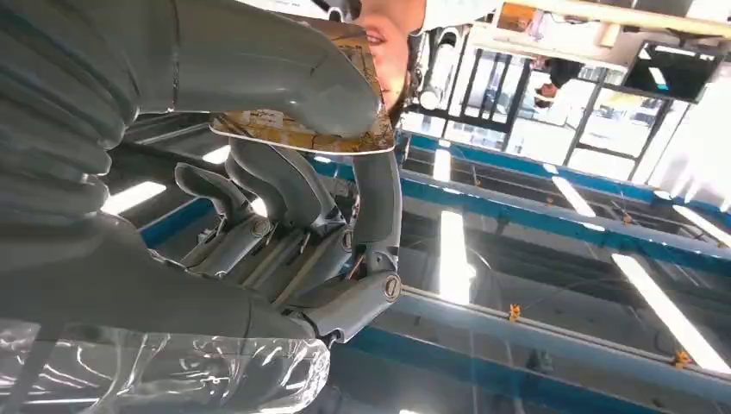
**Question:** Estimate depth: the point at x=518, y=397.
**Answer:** About 192.0 centimeters from the camera.

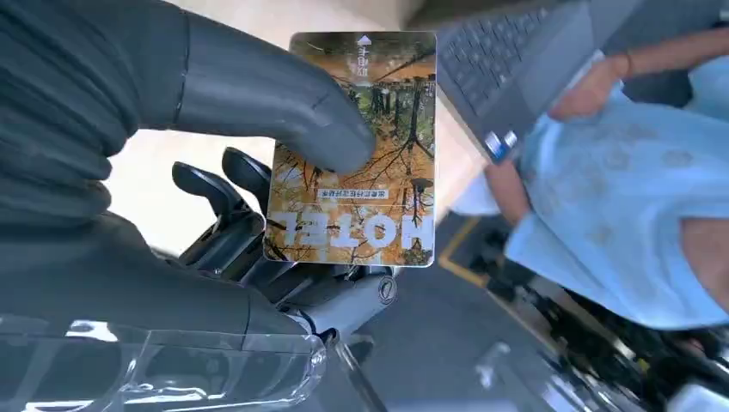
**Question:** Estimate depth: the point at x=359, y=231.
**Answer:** About 12.5 centimeters from the camera.

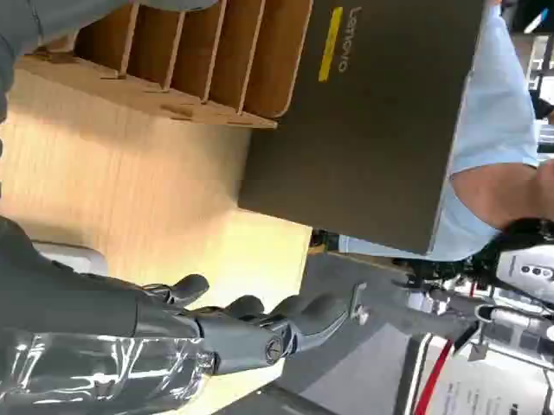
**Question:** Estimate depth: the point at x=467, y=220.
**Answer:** About 79.8 centimeters from the camera.

